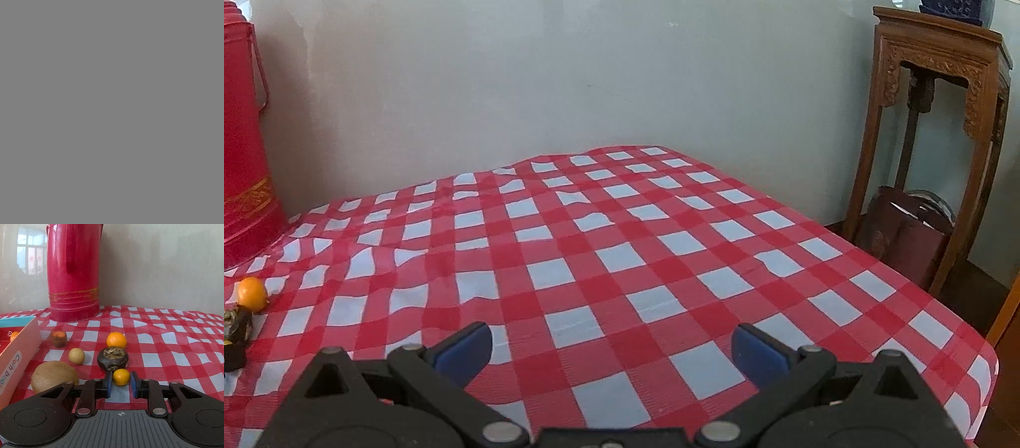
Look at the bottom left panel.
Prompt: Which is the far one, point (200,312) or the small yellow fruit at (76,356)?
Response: point (200,312)

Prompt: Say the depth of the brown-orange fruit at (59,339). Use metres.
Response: 0.220 metres

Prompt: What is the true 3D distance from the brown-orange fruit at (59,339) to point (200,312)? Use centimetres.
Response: 51.6 centimetres

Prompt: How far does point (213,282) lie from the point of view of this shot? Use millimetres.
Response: 377 millimetres

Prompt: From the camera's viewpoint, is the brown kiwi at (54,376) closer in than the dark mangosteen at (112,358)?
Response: yep

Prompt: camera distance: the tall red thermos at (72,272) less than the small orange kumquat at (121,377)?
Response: nope

